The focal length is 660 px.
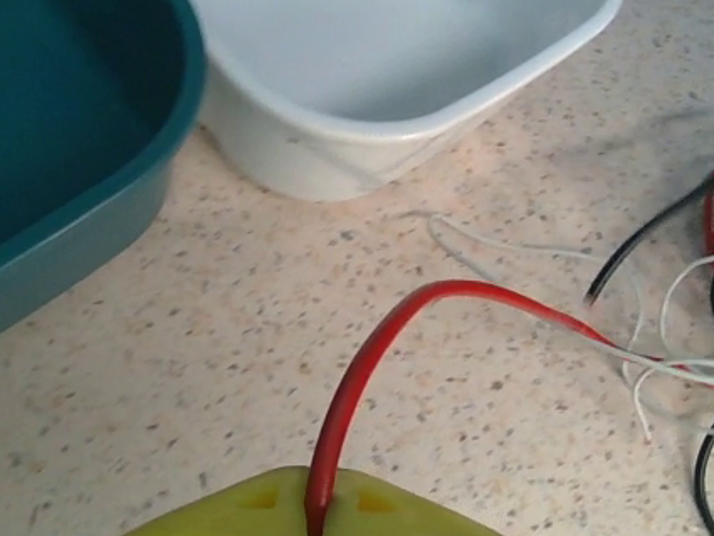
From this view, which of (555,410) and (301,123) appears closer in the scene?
(301,123)

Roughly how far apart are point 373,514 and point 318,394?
0.138m

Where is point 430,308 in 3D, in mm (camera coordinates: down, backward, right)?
(14, -235, 26)

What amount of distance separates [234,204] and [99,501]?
0.106 m

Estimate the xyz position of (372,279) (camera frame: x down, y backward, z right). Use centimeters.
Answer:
(0.4, -23.4, 0.5)

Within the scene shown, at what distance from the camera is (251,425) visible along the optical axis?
203 mm

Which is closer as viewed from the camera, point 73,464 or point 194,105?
point 194,105

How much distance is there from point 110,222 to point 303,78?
4.69 inches

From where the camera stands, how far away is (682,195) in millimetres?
287

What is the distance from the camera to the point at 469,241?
0.250m

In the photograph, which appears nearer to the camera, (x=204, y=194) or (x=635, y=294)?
(x=204, y=194)

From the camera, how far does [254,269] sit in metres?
0.223

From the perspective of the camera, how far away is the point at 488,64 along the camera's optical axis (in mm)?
279

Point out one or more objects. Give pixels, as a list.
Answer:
- red strand (362, 368)

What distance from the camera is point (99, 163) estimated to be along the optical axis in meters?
0.215

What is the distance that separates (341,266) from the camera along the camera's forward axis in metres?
0.232

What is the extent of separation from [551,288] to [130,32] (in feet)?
0.568

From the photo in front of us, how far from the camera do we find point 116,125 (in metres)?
0.221
